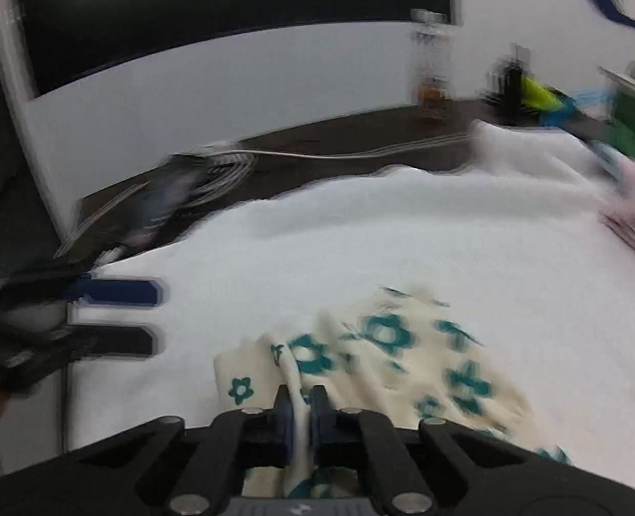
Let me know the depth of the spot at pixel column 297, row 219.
320 millimetres

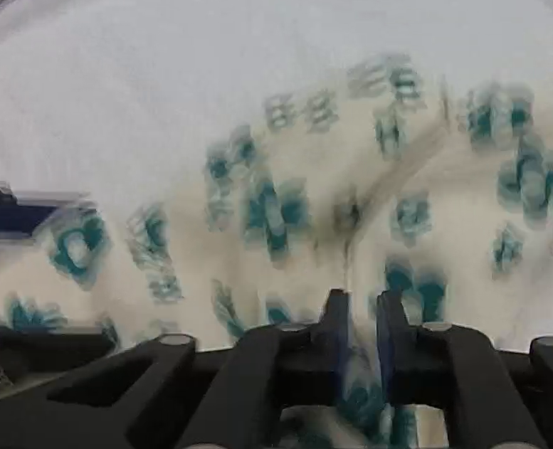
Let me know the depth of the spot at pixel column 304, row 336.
97 millimetres

